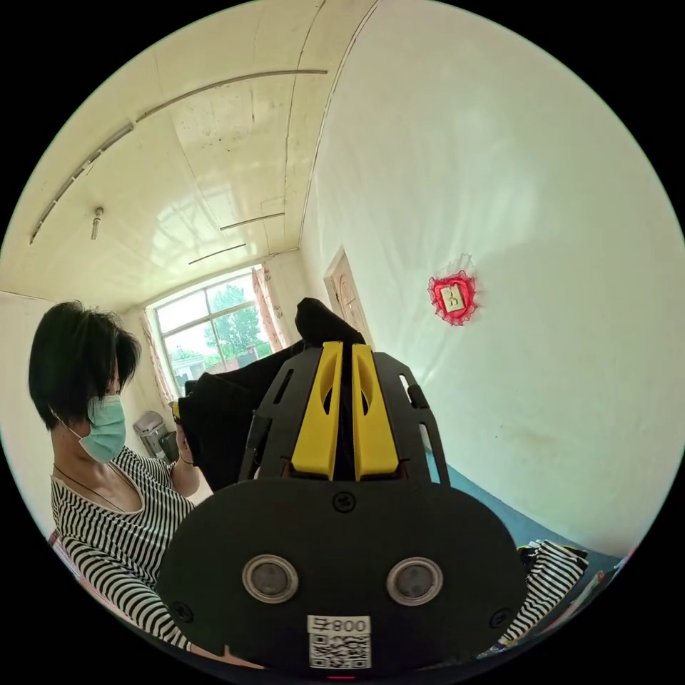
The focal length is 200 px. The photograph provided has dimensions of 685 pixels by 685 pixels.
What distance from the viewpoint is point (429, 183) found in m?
0.725

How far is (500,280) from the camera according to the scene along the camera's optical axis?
632mm

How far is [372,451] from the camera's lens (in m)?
0.064

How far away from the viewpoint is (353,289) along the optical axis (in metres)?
2.323

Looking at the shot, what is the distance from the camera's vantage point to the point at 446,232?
2.603 ft

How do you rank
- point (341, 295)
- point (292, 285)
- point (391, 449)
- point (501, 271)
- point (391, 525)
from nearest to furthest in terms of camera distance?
point (391, 525)
point (391, 449)
point (501, 271)
point (341, 295)
point (292, 285)

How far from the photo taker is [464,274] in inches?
31.31

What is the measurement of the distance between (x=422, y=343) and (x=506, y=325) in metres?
0.668

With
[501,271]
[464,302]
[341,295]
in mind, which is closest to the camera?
[501,271]

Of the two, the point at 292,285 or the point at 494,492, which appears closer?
the point at 494,492

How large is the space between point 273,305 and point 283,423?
13.831 feet

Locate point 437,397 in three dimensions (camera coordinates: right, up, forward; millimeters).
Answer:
(677, -362, 1336)

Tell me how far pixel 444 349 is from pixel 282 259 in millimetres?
3880

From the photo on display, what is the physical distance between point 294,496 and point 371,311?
80.96 inches

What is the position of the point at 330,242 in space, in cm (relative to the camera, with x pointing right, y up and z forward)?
(-19.2, 138.5, 241.2)

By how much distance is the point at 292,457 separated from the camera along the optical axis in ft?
0.200

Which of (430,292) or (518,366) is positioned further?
(430,292)

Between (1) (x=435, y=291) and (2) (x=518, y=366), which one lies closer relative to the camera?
(2) (x=518, y=366)

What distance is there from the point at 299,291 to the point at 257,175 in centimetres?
249.8

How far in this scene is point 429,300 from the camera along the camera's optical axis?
1101mm

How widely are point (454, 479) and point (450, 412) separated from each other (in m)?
0.544

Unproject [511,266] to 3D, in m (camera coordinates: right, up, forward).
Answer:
(0.633, 0.307, 0.559)

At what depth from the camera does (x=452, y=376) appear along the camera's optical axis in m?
1.121
